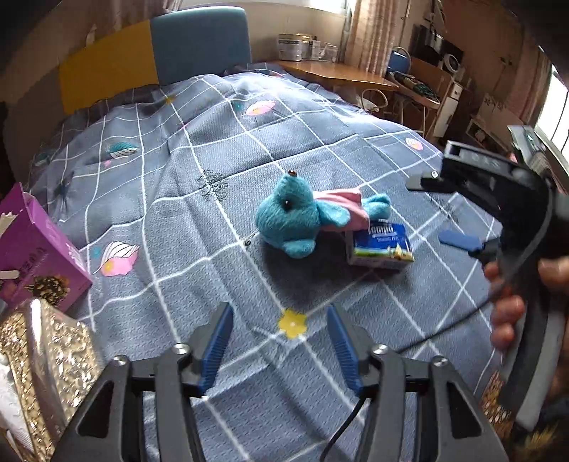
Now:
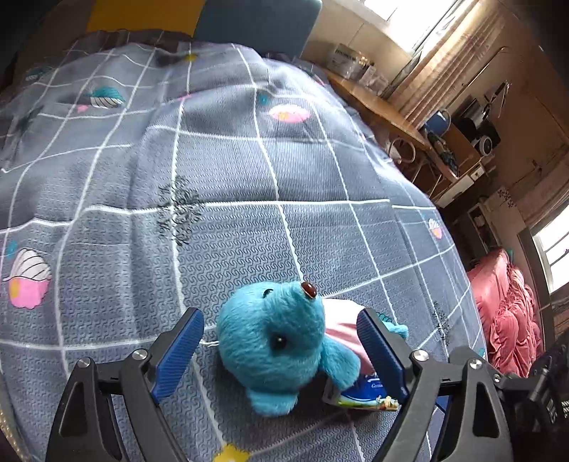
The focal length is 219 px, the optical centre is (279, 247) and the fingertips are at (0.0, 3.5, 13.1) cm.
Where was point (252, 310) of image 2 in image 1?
[269, 198]
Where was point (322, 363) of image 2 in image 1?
[320, 213]
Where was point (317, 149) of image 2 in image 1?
[289, 122]
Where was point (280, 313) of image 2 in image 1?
[281, 189]
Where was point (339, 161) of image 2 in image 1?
[308, 123]
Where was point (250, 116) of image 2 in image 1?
[234, 121]
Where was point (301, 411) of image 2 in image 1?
[334, 274]
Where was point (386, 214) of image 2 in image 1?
[357, 144]
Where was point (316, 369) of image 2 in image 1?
[317, 217]
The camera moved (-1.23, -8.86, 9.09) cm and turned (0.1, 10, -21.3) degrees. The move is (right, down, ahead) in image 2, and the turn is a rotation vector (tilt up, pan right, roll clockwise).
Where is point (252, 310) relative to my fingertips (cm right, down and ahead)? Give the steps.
In image 1: (269, 198)
Lens distortion: small
Without the rotation = (269, 198) rotated by (-0.1, -10, 21.3) degrees = (250, 190)
Shift in y = 190 − 310 = -120 px
Pixels from centre = 190 − 247 = -57 px
Depth = (focal length × move down − pixels from centre × move ahead) ÷ shift = (219 × (-8.86) − (-57) × 9.09) ÷ (-120) = (-1940.34 − (-518.13)) ÷ (-120) = -1422.21 ÷ (-120) = 11.9 cm
Right of the camera = (x − centre x) × depth ÷ focal length = (252 − 279) × 11.9 ÷ 219 = -1.5 cm
Down from the camera = (y − centre y) × depth ÷ focal length = (310 − 247) × 11.9 ÷ 219 = 3.4 cm
From the fingertips = (right, down, depth) − fingertips = (-1.5, 3.4, 11.9) − (0.0, 3.5, 13.1) = (-1.5, -0.1, -1.2) cm
Is that point where the fingertips would close? yes
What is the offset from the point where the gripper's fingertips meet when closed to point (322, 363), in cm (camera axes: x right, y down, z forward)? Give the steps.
In image 1: (320, 213)
Lens distortion: too large to triangulate
Estimated depth ≈ 11.2 cm
Right of the camera ≈ 2.5 cm
Down from the camera ≈ 6.7 cm
From the fingertips = (right, down, depth) − fingertips = (2.5, 6.7, 11.2) − (0.0, 3.5, 13.1) = (2.5, 3.2, -1.9) cm
Is that point where the fingertips would close? no
